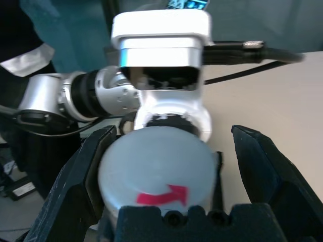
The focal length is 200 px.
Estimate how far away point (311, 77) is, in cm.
48.8
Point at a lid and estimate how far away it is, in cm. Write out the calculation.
Location: (157, 167)
Edge pixels: (99, 185), (217, 160)
Apparent size = sqrt((217 - 99)**2 + (185 - 160)**2) = 121 px
Physical size ~ 5.6 cm
Distance = focal length * physical size / apparent size = 200 * 5.6 / 121 = 9.3 cm
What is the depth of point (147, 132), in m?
0.107
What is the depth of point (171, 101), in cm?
16.4
